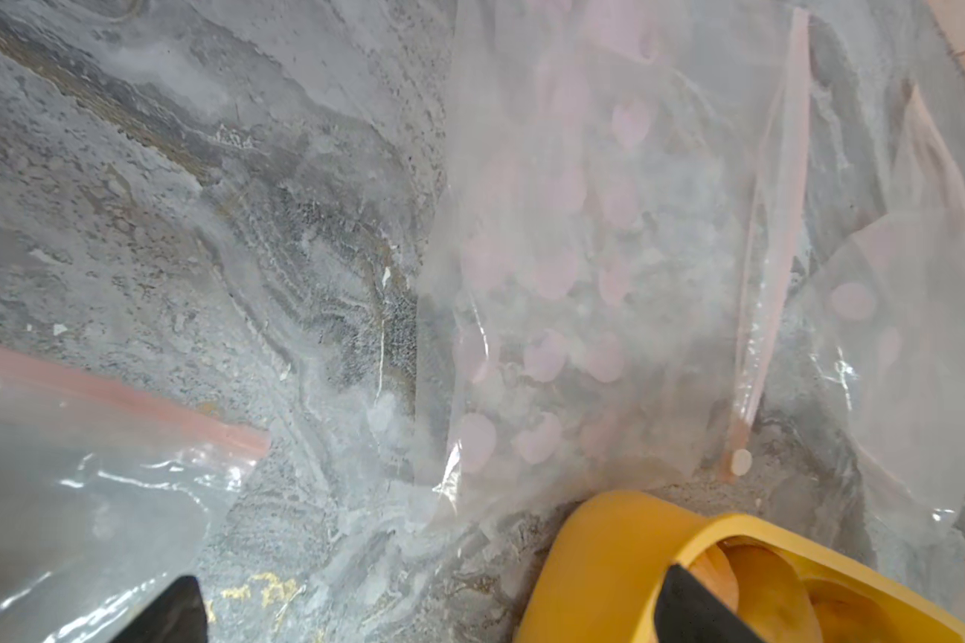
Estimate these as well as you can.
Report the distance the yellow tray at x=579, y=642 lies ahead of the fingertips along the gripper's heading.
5.6 cm.
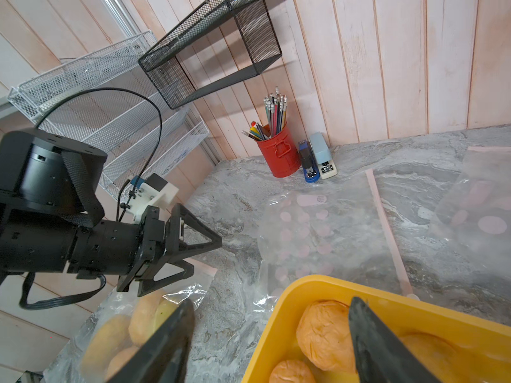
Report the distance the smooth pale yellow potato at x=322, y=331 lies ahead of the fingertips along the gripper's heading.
8.8 cm.
